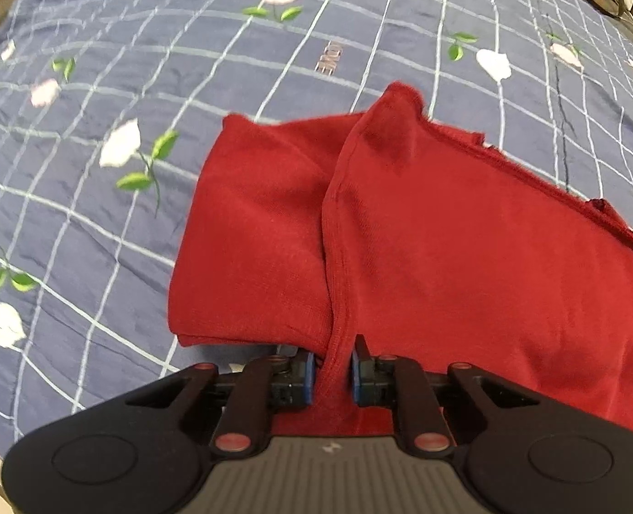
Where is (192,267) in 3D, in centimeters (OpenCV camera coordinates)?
(-6.6, 0.5, 17.1)

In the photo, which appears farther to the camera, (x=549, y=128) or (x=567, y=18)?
(x=567, y=18)

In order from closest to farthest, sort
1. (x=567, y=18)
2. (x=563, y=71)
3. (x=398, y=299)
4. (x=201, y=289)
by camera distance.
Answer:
(x=201, y=289)
(x=398, y=299)
(x=563, y=71)
(x=567, y=18)

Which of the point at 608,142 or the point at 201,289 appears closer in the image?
the point at 201,289

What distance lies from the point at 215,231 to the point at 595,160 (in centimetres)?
38.3

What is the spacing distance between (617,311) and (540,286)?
0.102 metres

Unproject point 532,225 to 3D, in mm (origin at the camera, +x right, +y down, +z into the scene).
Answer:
(169, -26, 226)

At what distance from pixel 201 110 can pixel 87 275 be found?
16.4 centimetres

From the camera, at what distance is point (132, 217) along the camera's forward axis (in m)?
0.231

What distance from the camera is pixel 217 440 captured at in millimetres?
60

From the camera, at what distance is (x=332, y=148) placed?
0.223 m

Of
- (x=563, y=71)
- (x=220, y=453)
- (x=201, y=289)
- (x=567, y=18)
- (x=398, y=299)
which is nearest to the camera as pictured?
(x=220, y=453)

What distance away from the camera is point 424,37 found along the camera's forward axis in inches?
11.80

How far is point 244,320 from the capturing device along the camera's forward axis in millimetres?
156

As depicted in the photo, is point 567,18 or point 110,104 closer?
point 110,104

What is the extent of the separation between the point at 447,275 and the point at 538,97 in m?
0.261

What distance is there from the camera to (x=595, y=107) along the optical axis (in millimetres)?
286

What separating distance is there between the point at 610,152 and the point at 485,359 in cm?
32.0

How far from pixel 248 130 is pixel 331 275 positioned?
107 millimetres

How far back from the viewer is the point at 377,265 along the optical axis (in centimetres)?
19.6

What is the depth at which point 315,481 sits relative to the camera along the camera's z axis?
4.9cm

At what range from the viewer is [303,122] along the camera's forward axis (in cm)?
23.1

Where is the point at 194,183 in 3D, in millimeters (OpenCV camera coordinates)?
(-92, -55, 239)
